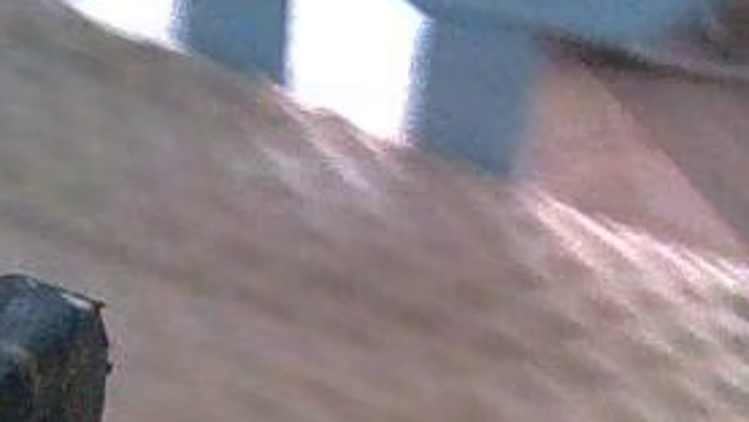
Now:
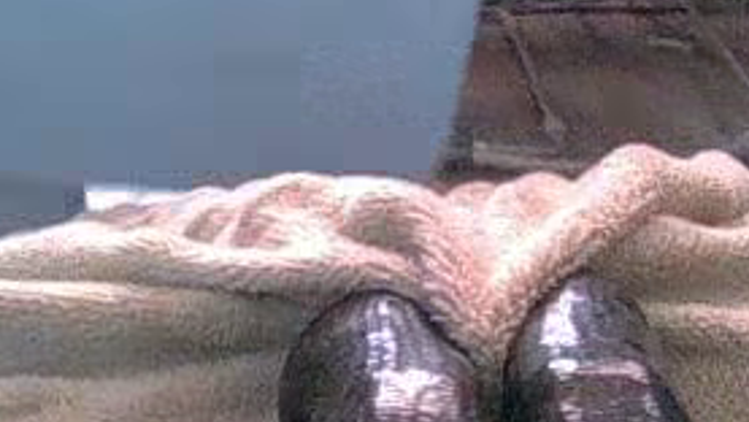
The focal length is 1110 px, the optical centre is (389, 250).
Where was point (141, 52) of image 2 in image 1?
out of view
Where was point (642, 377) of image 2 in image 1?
on the gripper
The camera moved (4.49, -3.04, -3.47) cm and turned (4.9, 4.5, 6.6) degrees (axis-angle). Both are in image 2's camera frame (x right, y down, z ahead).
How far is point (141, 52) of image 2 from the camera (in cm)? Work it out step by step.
Match in image 1: out of view, so can't triangulate
Depth ~ 40.0 cm
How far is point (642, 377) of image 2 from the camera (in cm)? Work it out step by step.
Match in image 1: it moves with the camera, so can't triangulate
Depth ~ 7.5 cm
